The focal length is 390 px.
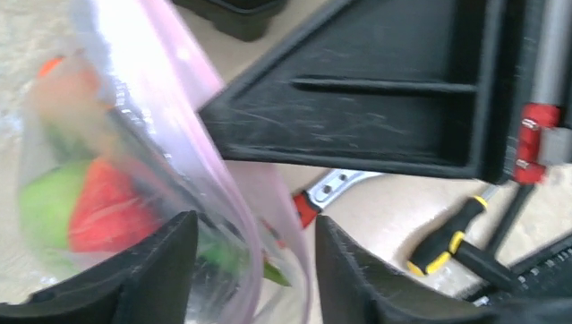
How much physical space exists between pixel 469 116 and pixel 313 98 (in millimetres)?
43

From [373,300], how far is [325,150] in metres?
0.054

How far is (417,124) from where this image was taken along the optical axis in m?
0.116

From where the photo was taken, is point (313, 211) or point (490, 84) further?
point (313, 211)

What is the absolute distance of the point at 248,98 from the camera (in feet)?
0.381

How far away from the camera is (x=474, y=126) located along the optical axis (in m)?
0.104

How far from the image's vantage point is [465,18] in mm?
108

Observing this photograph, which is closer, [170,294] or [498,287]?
[170,294]

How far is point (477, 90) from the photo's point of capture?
0.103 m

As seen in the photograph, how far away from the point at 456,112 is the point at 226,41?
0.330 metres

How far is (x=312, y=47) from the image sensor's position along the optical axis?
0.375 ft

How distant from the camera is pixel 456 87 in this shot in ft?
0.353

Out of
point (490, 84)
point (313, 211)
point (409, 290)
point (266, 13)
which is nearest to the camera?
point (409, 290)

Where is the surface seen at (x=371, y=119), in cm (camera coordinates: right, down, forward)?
(2.5, -1.3, 11.6)

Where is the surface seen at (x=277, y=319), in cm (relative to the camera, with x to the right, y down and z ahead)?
(-0.8, 15.6, 38.4)

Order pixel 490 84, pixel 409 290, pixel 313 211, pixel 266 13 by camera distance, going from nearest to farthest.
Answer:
1. pixel 409 290
2. pixel 490 84
3. pixel 266 13
4. pixel 313 211

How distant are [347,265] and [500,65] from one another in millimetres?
66

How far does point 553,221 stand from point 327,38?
0.427 m

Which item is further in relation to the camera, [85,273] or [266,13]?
[266,13]

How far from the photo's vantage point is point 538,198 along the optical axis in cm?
42.3

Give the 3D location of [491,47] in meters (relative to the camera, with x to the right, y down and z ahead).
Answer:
(0.053, -0.030, 0.101)

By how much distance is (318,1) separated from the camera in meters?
0.415

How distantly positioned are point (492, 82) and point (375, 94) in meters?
0.031
